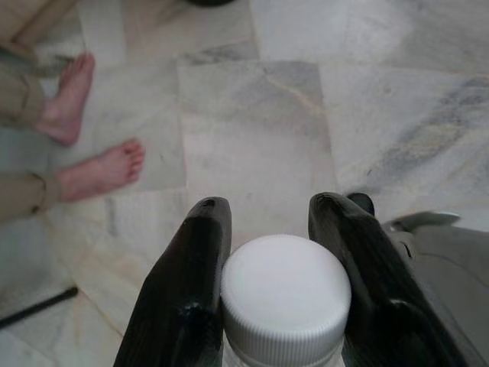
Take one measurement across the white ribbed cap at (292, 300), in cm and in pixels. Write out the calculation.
True size ~ 2.6 cm
Opposite edges: (221, 300), (350, 300)
Size in the image = 350 - 221 = 129 px
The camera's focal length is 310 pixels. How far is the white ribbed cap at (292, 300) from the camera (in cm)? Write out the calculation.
Distance from the camera = focal length * true size / size in the image = 310 * 2.6 / 129 = 6.2 cm
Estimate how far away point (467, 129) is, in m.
0.604
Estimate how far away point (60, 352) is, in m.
0.778
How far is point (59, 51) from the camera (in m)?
0.845
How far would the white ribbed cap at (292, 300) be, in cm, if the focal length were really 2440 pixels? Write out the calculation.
Distance from the camera = focal length * true size / size in the image = 2440 * 2.6 / 129 = 49.2 cm
